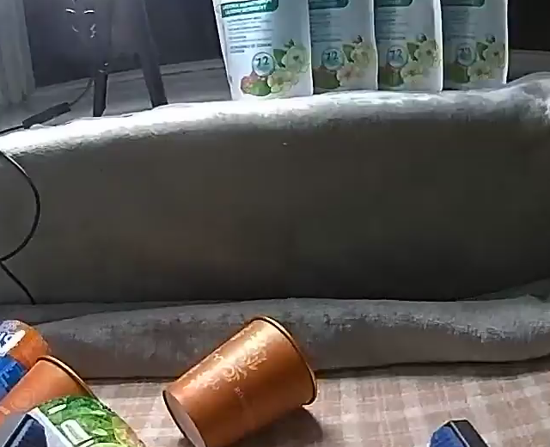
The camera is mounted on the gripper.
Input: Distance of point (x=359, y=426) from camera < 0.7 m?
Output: yes
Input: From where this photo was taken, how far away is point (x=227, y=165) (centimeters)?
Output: Approximately 40.7 cm.
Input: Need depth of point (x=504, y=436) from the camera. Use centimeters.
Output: I'd say 31.5 cm.
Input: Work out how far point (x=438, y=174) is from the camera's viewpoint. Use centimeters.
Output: I'd estimate 40.7 cm.
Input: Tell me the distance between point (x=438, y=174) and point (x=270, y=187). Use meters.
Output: Estimated: 0.134 m.
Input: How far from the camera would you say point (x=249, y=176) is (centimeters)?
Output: 41.0 cm or so.
